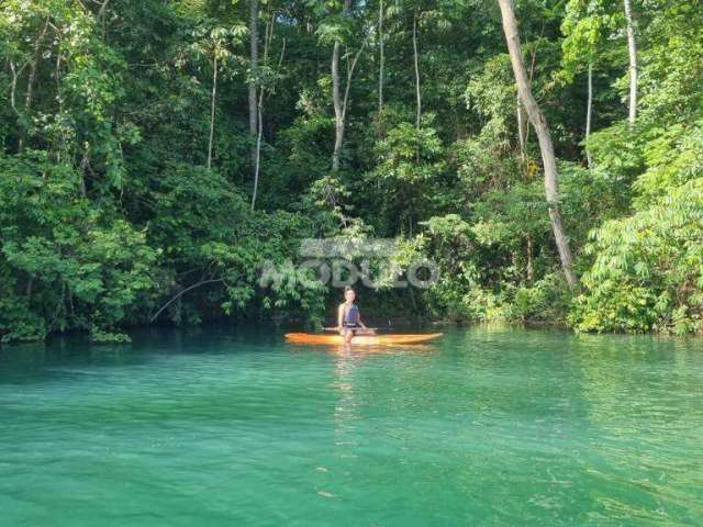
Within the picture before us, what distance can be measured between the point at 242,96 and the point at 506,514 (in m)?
20.8

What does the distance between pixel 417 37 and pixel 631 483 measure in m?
20.5

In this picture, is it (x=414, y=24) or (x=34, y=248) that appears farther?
(x=414, y=24)

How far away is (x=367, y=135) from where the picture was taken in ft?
74.3

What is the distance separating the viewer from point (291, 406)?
816cm

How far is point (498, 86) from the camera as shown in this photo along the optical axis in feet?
70.2

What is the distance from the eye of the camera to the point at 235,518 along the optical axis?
4574 mm

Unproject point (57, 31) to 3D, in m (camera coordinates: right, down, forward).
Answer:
(-5.71, -4.52, 14.49)

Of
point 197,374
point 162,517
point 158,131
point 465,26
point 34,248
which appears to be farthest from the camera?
point 465,26

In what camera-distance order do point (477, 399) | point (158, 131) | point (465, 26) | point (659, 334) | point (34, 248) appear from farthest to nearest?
point (465, 26) > point (158, 131) > point (659, 334) > point (34, 248) > point (477, 399)

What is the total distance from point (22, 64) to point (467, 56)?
549 inches

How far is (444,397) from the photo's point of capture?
872cm

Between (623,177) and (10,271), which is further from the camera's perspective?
(623,177)

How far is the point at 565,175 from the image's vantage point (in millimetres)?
19078

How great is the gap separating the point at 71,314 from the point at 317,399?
28.7ft

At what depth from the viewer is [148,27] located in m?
19.3

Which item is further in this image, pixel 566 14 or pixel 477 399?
pixel 566 14

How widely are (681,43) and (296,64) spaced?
11.7 meters

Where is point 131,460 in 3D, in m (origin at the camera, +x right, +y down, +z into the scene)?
(-1.73, 1.55, 5.85)

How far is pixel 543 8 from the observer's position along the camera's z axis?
21.6m

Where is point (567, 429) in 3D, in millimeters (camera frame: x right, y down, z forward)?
(2005, 1546, 6922)

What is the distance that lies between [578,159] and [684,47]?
6.73 meters

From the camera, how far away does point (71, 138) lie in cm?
1493
